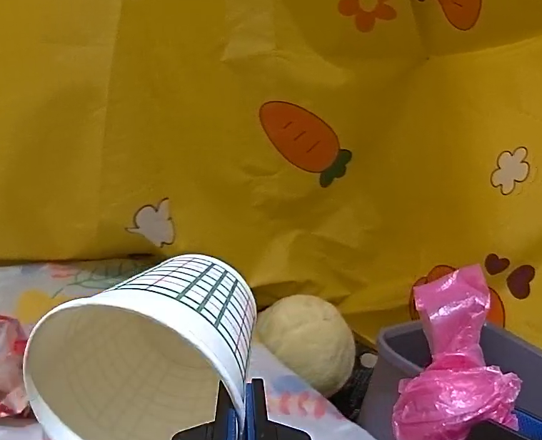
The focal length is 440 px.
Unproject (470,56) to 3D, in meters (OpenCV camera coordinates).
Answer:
(0.299, -0.254, 0.574)

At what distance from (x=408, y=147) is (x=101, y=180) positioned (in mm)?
458

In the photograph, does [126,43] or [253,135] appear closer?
[126,43]

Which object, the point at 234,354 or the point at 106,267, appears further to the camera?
the point at 106,267

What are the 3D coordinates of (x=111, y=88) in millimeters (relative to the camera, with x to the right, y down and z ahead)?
(-141, -123, 364)

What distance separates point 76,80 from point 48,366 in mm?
308

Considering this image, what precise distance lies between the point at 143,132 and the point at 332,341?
32.2 cm

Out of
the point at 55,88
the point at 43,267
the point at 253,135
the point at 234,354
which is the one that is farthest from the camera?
the point at 253,135

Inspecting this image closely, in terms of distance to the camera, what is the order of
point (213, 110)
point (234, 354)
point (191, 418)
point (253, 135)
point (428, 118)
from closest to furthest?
point (234, 354) → point (191, 418) → point (213, 110) → point (253, 135) → point (428, 118)

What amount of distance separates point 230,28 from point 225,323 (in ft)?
1.58

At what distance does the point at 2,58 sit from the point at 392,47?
0.50 m

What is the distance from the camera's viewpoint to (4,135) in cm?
35.9

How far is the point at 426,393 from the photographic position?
0.523 ft

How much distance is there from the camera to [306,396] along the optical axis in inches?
14.09

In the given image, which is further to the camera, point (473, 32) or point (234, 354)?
point (473, 32)

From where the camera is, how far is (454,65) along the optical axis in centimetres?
59.7

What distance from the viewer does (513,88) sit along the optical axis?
0.53 metres

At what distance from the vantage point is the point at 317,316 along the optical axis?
1.716 ft

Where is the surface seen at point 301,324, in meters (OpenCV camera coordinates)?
(0.038, 0.125, 0.510)

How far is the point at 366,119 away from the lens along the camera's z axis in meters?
0.63

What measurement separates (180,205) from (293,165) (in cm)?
19.4

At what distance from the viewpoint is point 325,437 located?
0.31 metres

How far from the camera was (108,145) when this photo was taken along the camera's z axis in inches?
15.33
